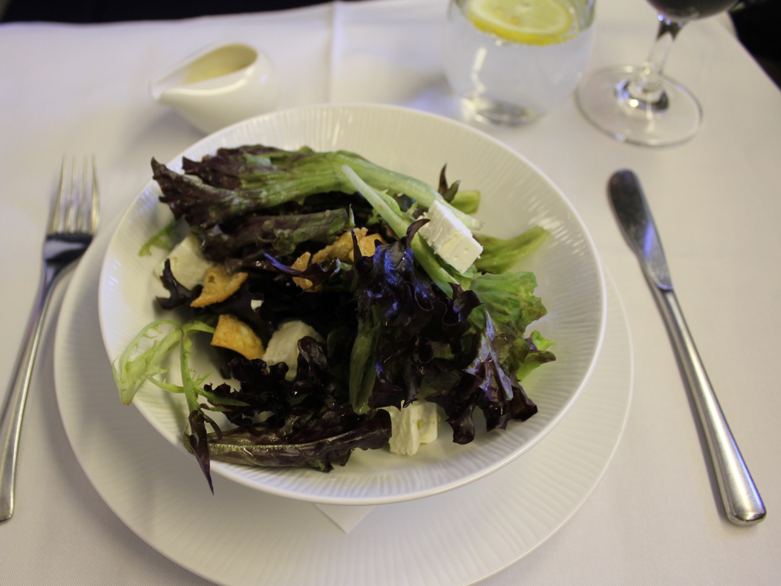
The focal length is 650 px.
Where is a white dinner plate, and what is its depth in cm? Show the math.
Pixel: (306, 533)
Opposite edges: (83, 466), (577, 509)
Span in pixels = √((577 - 83)² + (509 - 466)²) = 496 px
Physical span ≈ 17.3 cm
Depth = focal length · physical span / span in pixels = 650 · 17.3 / 496 = 22.7 cm
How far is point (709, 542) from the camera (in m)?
0.232
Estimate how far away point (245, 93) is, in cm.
33.5
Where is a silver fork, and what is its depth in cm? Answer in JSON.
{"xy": [57, 261], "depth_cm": 30.5}
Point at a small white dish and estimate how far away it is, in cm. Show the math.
Pixel: (220, 85)
Opposite edges: (151, 95), (277, 79)
Span in pixels = √((277 - 151)² + (95 - 79)²) = 127 px
Physical span ≈ 6.7 cm
Depth = focal length · physical span / span in pixels = 650 · 6.7 / 127 = 34.3 cm
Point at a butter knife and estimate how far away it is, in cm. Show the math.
Pixel: (686, 352)
Opposite edges: (617, 173), (752, 523)
Span in pixels = √((752 - 617)² + (523 - 173)²) = 375 px
Physical span ≈ 15.8 cm
Depth = focal length · physical span / span in pixels = 650 · 15.8 / 375 = 27.4 cm
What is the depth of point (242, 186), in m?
0.252
